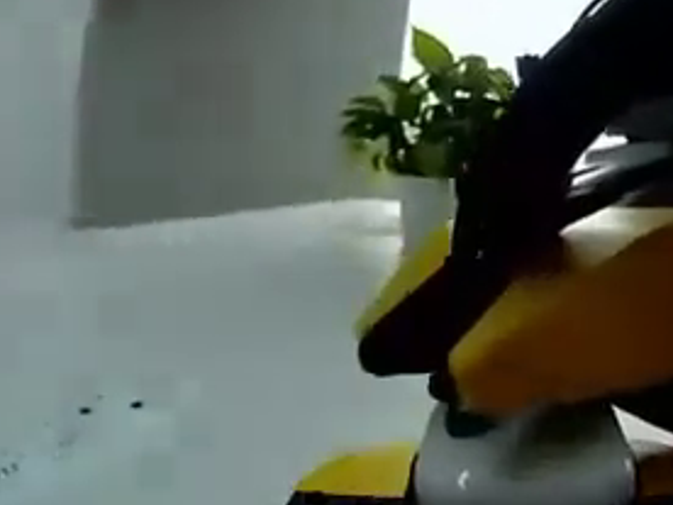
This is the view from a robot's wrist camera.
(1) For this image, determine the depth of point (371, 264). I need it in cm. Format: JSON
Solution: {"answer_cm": 75.2}
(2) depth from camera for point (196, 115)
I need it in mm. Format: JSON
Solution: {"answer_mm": 2758}
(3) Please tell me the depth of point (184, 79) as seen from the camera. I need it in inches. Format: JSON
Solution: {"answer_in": 109.2}
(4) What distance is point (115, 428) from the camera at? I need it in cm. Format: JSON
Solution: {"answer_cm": 26.8}
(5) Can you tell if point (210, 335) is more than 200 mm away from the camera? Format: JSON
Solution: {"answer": true}
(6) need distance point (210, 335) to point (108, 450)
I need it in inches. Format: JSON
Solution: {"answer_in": 7.5}
